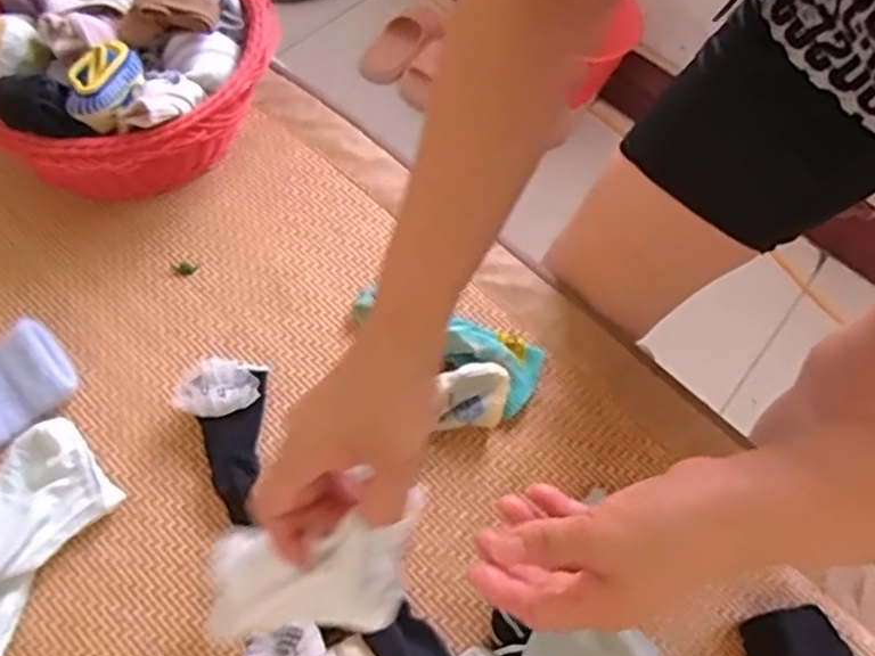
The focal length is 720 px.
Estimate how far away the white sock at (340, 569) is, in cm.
41.0
